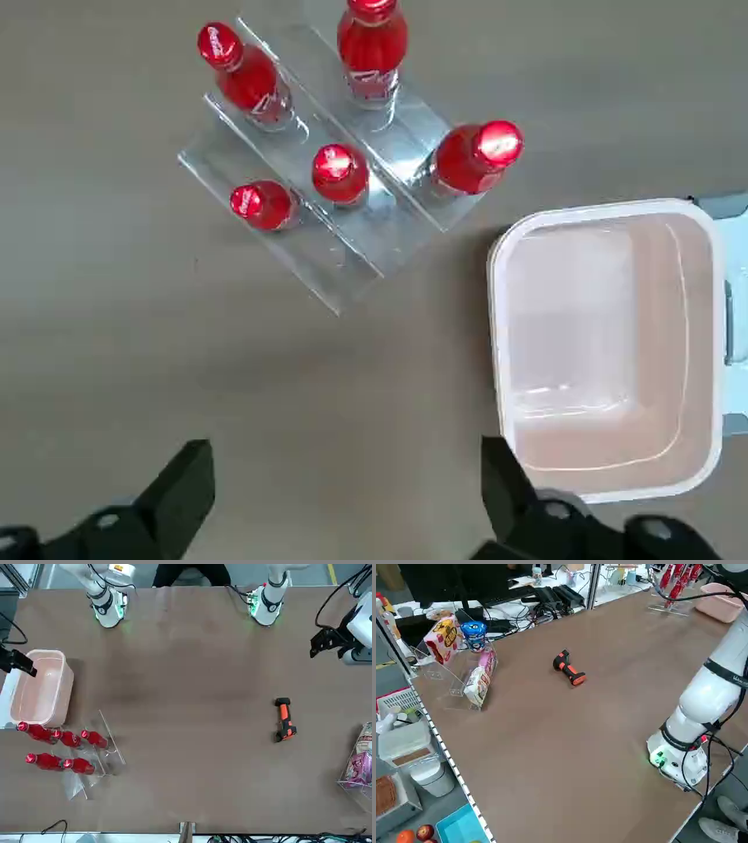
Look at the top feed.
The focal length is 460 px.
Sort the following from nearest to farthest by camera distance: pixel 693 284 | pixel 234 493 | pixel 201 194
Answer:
1. pixel 693 284
2. pixel 201 194
3. pixel 234 493

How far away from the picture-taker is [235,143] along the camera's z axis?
1.930ft

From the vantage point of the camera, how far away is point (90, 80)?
1.898 ft

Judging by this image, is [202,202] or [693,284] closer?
[693,284]

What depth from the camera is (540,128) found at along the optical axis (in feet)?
1.900

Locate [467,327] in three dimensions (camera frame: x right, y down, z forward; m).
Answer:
(0.128, 0.065, 0.621)

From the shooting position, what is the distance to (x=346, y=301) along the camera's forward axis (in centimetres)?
61.8

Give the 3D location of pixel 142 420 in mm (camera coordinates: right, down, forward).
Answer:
(-332, 203, 649)

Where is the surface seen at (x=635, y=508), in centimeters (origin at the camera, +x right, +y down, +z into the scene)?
(38.3, 33.6, 65.5)

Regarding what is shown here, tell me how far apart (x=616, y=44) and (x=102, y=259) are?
2.369 feet

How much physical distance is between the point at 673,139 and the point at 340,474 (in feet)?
2.102

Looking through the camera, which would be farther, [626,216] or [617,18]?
[617,18]

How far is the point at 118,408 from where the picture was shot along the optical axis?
0.647m

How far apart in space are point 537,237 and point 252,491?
54.3 centimetres

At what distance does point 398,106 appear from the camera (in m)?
0.563

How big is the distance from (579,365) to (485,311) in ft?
0.500

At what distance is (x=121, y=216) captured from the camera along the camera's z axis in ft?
1.983

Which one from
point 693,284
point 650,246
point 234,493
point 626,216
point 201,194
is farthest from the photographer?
point 234,493

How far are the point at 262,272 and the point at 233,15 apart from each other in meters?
0.325

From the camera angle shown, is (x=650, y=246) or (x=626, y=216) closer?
(x=626, y=216)

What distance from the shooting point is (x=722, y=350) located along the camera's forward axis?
480 mm

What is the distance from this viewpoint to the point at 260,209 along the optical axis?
399 mm

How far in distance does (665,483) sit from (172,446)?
25.09 inches
